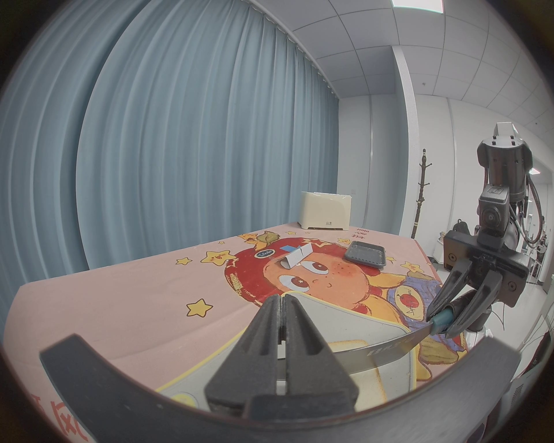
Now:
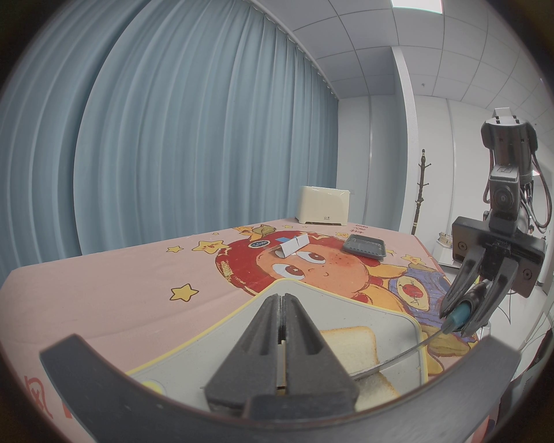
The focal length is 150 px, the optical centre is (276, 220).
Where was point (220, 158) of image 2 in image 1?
[221, 162]
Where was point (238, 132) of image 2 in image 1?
[239, 136]
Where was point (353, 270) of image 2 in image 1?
[354, 280]
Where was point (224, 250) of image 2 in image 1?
[232, 261]
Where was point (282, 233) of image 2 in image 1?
[286, 240]
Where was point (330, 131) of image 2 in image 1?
[331, 132]
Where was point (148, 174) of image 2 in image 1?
[151, 180]
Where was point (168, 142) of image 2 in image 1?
[170, 148]
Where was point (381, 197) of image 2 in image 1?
[382, 197]
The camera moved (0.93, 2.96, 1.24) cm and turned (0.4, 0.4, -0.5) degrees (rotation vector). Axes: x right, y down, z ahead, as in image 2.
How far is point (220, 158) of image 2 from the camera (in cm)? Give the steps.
Match in image 1: (221, 162)
Lens distortion: too large to triangulate
Depth by eye ≈ 89.2 cm
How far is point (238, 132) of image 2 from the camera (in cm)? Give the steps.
Match in image 1: (239, 136)
Lens distortion: too large to triangulate
Depth by eye ≈ 96.6 cm
